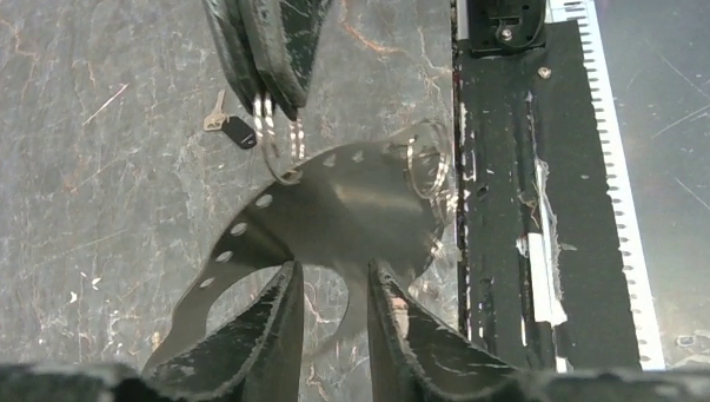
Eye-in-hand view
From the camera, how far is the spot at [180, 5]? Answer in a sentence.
The camera is separated from the spot at [180, 5] by 24.7 in.

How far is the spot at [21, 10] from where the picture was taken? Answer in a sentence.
The distance from the camera to the spot at [21, 10] is 27.6 in.

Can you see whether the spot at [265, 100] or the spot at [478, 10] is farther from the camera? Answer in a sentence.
Comparing the spot at [265, 100] with the spot at [478, 10], the object at greater depth is the spot at [478, 10].

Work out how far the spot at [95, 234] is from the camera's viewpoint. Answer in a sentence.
Looking through the camera, the spot at [95, 234] is about 19.3 in away.

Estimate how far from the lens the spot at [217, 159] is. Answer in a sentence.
The camera sees the spot at [217, 159] at a depth of 19.7 in.

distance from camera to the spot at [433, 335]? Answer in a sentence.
The distance from the camera to the spot at [433, 335] comes out to 3.6 in.

